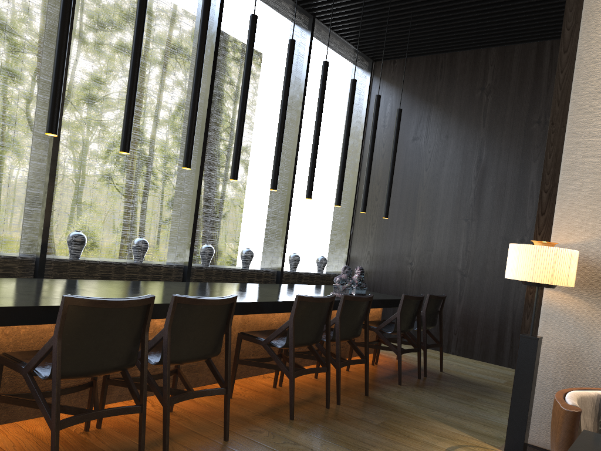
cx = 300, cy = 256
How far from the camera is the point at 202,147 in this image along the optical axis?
521cm

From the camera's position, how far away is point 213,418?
10.7 feet

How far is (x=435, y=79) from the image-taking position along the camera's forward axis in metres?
7.01

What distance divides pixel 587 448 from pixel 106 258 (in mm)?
3876

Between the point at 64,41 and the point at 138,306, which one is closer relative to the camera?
the point at 138,306

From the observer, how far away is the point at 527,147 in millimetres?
6252

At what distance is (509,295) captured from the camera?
6284 millimetres

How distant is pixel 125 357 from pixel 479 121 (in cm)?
563

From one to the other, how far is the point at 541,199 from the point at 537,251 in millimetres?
564

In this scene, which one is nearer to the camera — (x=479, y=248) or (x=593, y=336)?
(x=593, y=336)

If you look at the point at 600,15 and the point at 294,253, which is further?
the point at 294,253

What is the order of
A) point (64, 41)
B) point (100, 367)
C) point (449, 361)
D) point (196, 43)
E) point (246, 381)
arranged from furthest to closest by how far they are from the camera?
point (449, 361) → point (196, 43) → point (246, 381) → point (64, 41) → point (100, 367)

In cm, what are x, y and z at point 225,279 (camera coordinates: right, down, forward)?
(-83, 26, 579)

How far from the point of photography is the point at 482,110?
6.61 metres

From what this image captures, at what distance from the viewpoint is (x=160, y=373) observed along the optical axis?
3.09 metres

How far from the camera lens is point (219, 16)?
5188mm

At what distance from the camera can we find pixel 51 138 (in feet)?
13.2

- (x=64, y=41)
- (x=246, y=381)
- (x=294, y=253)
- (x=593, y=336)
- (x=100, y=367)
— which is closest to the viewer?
(x=100, y=367)

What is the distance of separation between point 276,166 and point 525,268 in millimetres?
2201

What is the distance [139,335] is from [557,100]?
9.41ft

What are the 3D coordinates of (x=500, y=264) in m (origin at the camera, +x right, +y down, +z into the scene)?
(2.45, 0.10, 6.36)

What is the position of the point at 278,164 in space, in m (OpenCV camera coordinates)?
(-0.18, -0.77, 4.35)

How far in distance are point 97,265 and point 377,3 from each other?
13.5 ft
